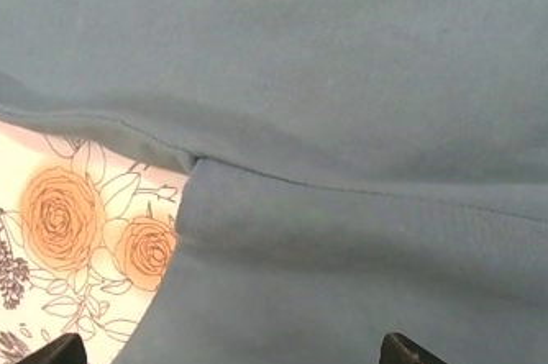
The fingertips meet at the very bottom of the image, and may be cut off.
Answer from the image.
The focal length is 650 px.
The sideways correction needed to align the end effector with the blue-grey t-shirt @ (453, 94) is 60 mm right.
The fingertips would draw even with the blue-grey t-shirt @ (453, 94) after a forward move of 68 mm.
